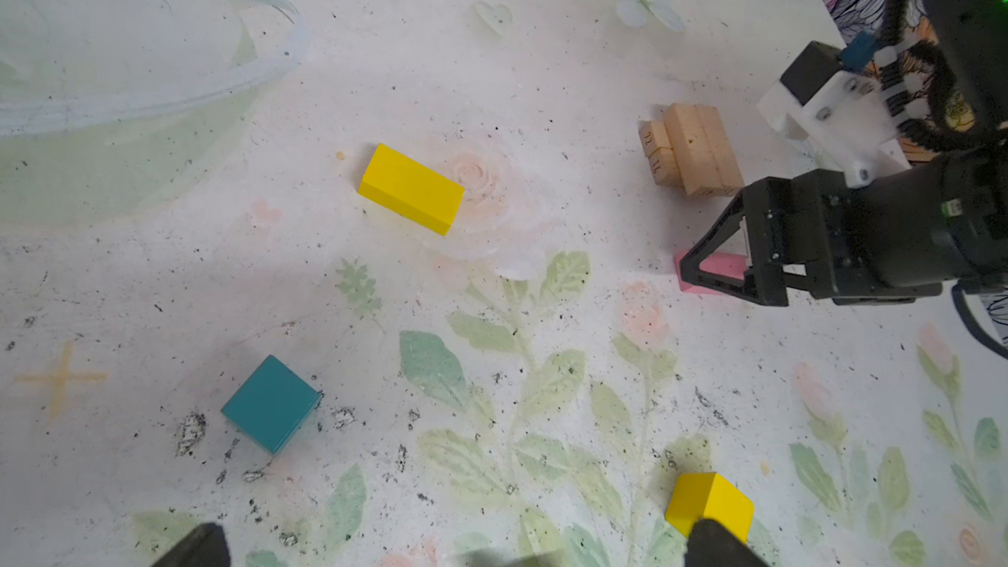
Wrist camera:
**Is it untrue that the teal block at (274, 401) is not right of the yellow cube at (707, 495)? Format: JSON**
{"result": "no"}

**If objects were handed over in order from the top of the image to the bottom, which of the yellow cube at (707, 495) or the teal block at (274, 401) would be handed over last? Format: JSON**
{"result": "the yellow cube"}

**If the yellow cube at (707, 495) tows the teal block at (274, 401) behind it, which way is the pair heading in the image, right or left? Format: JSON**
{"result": "right"}

